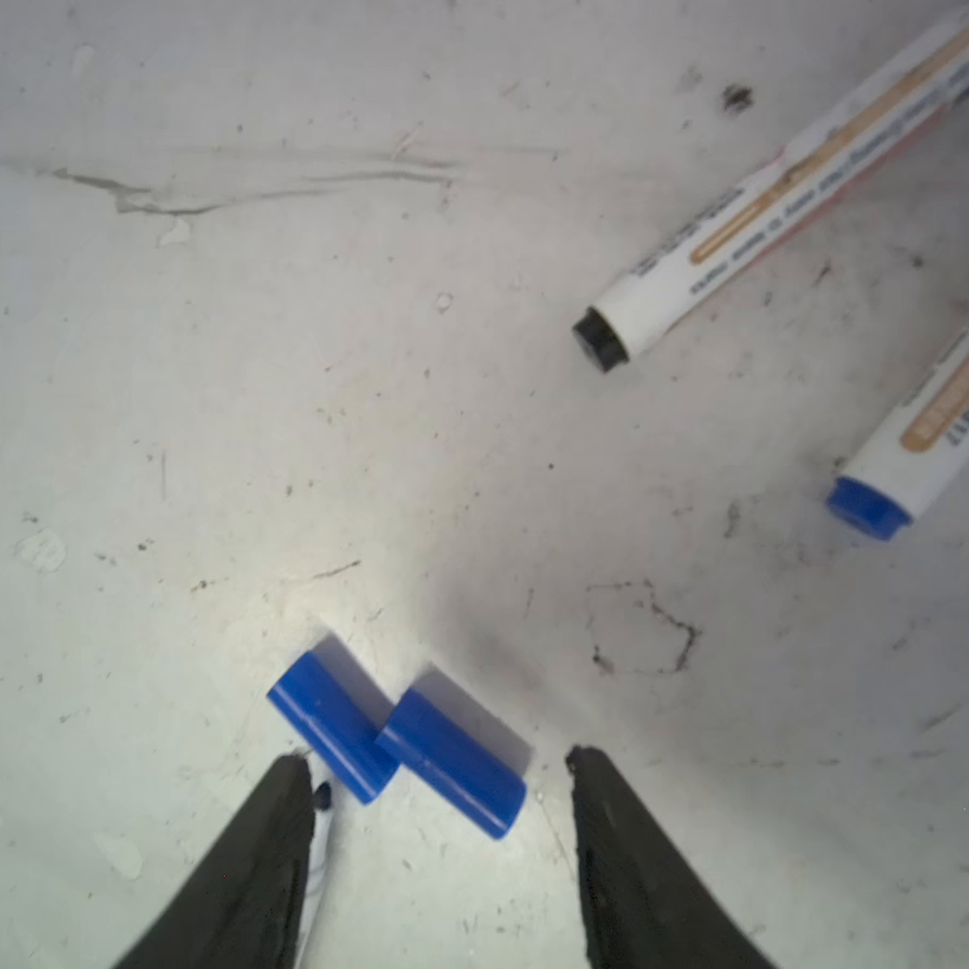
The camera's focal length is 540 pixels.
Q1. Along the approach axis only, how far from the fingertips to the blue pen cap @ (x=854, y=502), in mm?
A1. 27 mm

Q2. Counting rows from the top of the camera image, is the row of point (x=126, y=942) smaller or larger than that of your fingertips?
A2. Larger

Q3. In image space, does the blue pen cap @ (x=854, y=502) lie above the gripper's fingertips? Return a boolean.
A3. True

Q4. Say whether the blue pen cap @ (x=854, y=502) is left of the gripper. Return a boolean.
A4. False

